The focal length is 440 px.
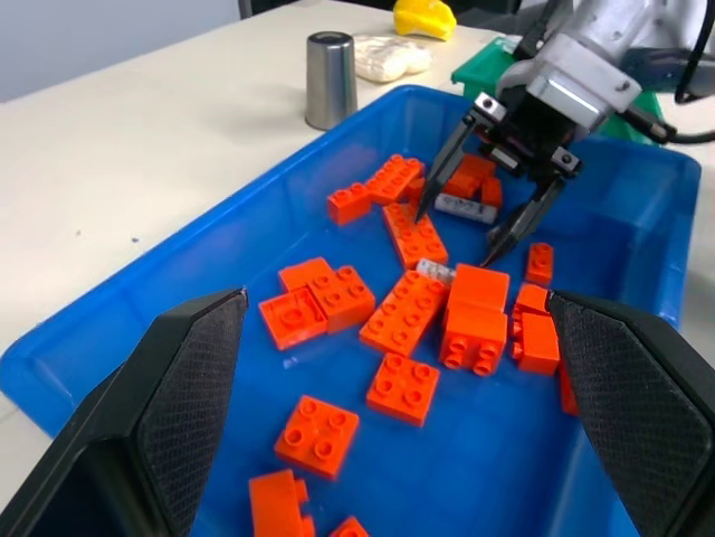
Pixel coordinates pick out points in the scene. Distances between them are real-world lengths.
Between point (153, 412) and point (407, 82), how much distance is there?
571 millimetres

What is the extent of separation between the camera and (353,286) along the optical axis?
0.257 metres

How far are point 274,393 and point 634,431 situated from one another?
0.609 ft

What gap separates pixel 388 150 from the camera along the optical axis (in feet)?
1.261

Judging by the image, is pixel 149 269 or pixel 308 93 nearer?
pixel 149 269

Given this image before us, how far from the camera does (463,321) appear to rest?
8.91 inches

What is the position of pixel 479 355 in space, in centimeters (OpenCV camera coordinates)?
(6.4, 4.3, 22.5)

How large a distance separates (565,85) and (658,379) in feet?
0.634

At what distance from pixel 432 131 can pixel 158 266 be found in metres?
0.265

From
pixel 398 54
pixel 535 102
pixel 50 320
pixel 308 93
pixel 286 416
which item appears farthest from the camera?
pixel 398 54

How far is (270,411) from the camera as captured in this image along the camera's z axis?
0.222 meters

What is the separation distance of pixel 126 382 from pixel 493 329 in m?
0.191

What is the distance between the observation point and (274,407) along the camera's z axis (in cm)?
22.4

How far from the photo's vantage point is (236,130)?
456mm

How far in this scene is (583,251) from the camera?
12.12 inches

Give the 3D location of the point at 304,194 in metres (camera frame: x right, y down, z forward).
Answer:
(-0.034, -0.053, 0.302)

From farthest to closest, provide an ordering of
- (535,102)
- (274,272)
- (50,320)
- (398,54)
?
1. (398,54)
2. (274,272)
3. (535,102)
4. (50,320)

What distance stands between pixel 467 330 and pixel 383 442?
6.9cm

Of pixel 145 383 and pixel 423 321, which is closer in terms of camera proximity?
pixel 145 383

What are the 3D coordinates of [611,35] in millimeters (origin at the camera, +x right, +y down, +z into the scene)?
(133, -122, 223)

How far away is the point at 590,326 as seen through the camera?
0.085 metres

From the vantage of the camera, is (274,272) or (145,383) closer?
(145,383)

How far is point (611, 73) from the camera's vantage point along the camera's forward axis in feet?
0.694
